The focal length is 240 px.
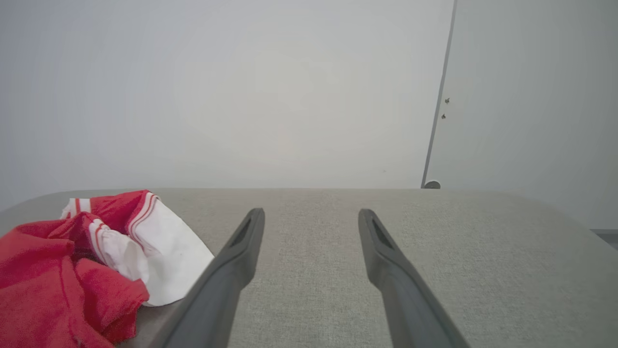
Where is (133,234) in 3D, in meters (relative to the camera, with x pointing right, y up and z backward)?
(-0.191, -0.066, -0.256)

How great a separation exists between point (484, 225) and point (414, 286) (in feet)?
1.072

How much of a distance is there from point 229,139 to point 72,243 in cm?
41.2

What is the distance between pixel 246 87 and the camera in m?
0.542

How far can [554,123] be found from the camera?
1.818 ft

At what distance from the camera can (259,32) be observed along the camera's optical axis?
0.495 m

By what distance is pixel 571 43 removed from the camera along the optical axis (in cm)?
48.4

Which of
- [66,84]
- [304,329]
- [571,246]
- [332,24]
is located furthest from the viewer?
[66,84]

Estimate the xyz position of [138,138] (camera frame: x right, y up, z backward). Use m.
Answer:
(-0.436, 0.089, -0.607)

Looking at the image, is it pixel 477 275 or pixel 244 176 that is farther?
pixel 244 176

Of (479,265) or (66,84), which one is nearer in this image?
(479,265)

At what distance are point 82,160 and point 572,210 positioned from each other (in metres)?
1.364

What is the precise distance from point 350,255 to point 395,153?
38.1 centimetres

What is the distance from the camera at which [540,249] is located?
275mm

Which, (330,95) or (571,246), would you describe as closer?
(571,246)

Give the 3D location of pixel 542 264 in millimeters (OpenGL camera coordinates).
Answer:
(258, -100, -254)

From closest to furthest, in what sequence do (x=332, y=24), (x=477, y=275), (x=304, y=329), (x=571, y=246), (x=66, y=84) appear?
1. (x=304, y=329)
2. (x=477, y=275)
3. (x=571, y=246)
4. (x=332, y=24)
5. (x=66, y=84)

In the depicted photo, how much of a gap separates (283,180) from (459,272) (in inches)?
17.83

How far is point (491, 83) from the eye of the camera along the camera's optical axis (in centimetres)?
53.3

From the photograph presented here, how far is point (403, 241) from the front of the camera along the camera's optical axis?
0.953 ft

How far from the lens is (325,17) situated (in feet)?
1.557

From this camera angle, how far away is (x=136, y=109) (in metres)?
0.576

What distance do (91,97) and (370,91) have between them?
0.672 metres
